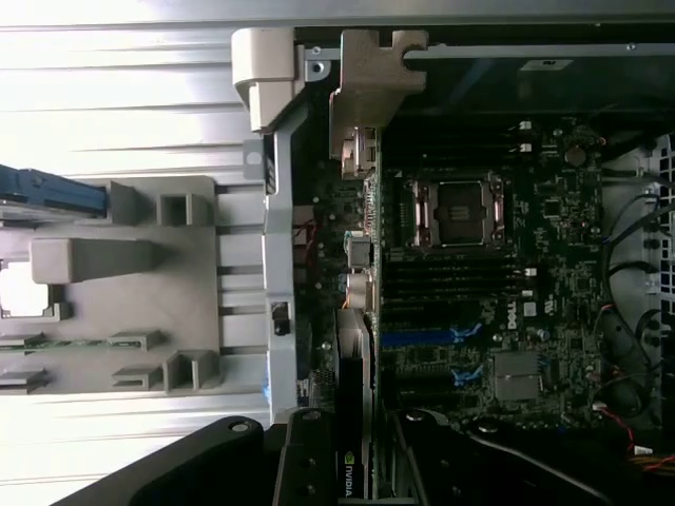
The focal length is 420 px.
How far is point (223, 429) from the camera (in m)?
0.10
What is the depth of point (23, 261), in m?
0.38
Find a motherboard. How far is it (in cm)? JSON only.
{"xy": [490, 242], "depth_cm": 39.2}
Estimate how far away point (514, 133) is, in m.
0.39
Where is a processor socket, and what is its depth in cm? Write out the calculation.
Pixel: (458, 211)
Opposite edges: (416, 212), (502, 209)
Apparent size = sqrt((502 - 416)^2 + (212 - 209)^2) = 86 px
Physical size: about 8.3 cm
Depth = focal length * physical size / apparent size = 420 * 8.3 / 86 = 40.5 cm
